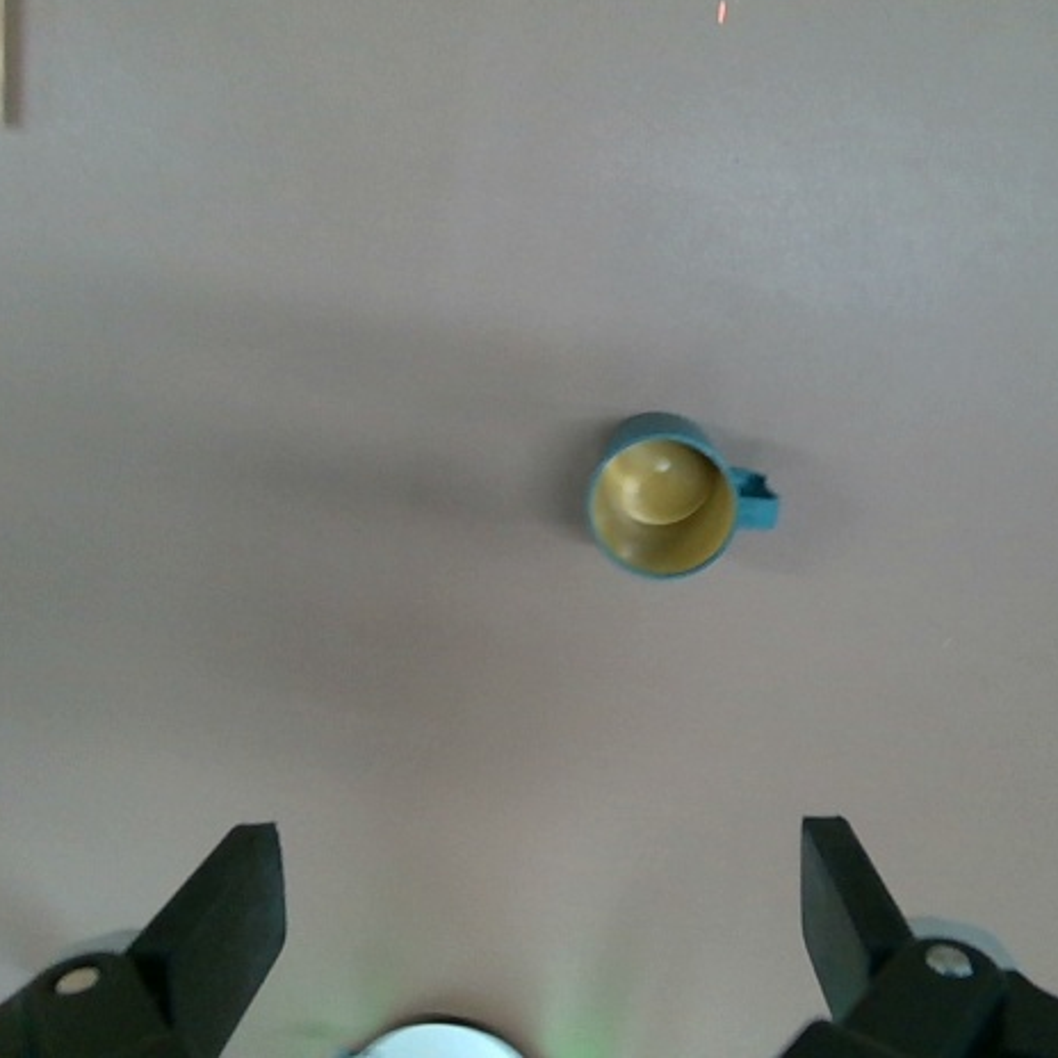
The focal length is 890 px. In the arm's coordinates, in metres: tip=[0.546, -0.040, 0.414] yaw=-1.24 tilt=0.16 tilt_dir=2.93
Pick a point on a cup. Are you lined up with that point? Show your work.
Cup: pixel (669, 505)
Spot straight below the gripper: (628, 450)
Offset right in the image ≈ 0.025 m
Offset up in the image ≈ -0.035 m
Image right, in the arm's axes = (cos(yaw), sin(yaw)) = (cos(-1.24), sin(-1.24)) = (0.325, -0.946)
Image up, in the arm's axes = (-sin(yaw), cos(yaw)) = (0.946, 0.325)
Move = offset right × image right + offset up × image up = 0.025 × (0.325, -0.946) + (-0.035) × (0.946, 0.325) = (-0.025, -0.035) m
Target = tip + move = (0.546, -0.040) + (-0.025, -0.035) = (0.521, -0.075) m
Length of the move = √((-0.025)² + (-0.035)²) = 0.043 m
Lined up (within 0.02 m)? 0.043 ≥ 0.02, so no
